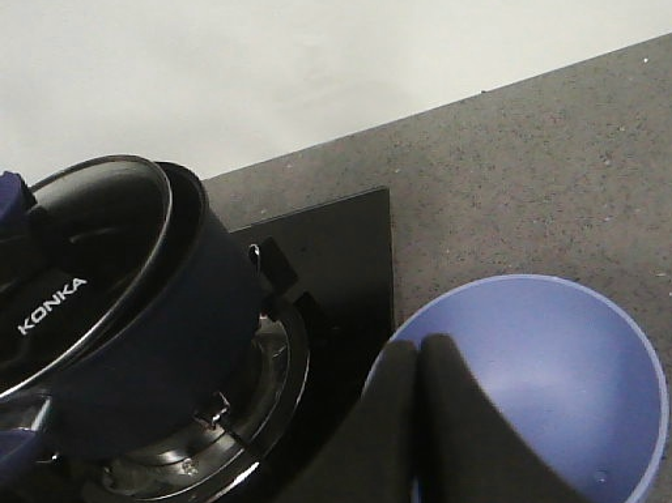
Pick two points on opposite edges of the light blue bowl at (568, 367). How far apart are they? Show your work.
Physical size: about 13.6 cm
Edge pixels: (460, 286), (662, 451)
Apparent size = sqrt((662 - 460)^2 + (451 - 286)^2) = 261 px
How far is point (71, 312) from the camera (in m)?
0.322
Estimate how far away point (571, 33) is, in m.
0.603
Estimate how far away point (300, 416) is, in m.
0.420
